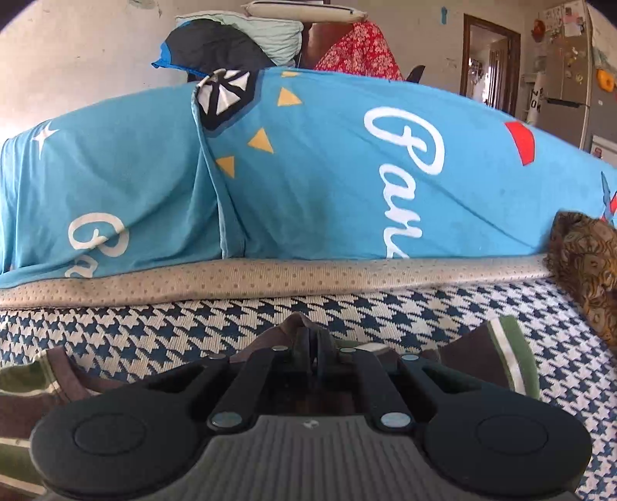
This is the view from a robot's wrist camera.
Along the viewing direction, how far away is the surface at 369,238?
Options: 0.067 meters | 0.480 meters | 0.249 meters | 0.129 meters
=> 0.249 meters
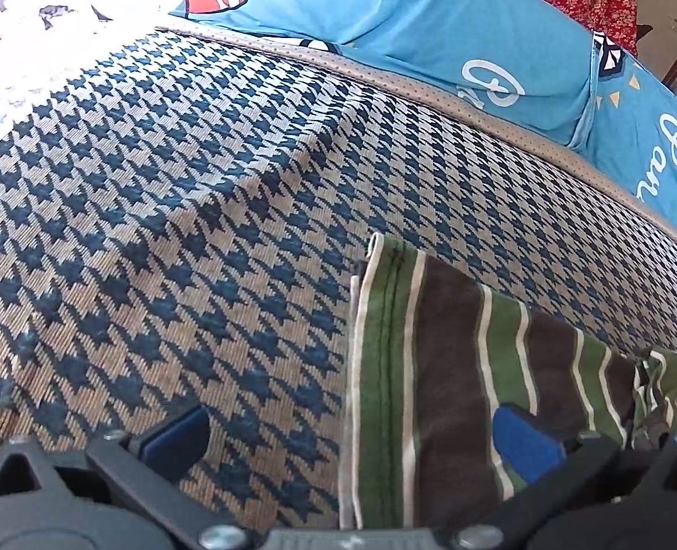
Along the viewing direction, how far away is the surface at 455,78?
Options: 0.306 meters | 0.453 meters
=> 0.453 meters
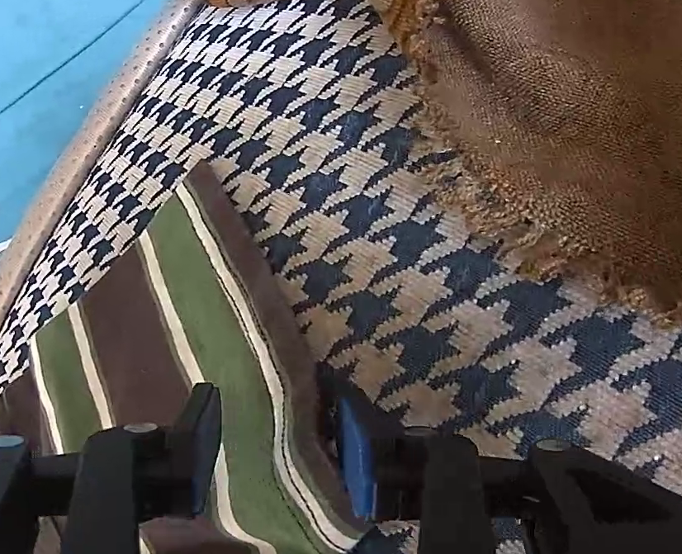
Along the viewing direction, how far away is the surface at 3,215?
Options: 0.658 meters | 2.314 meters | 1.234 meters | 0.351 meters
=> 0.351 meters
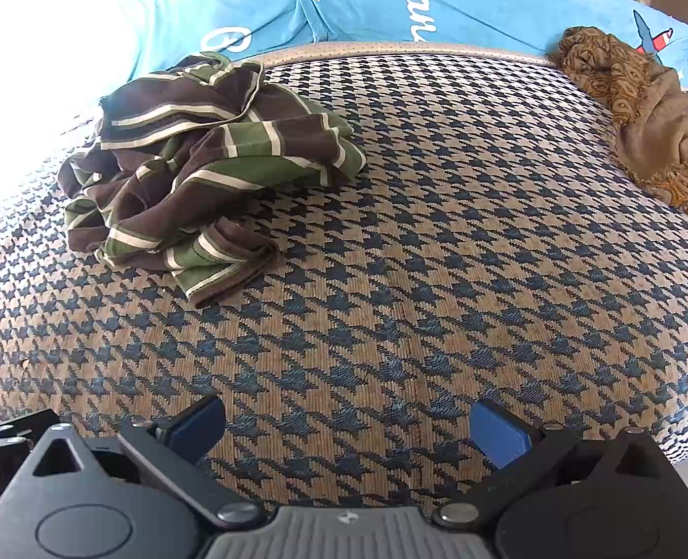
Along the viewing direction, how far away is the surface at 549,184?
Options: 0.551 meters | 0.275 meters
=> 0.275 meters
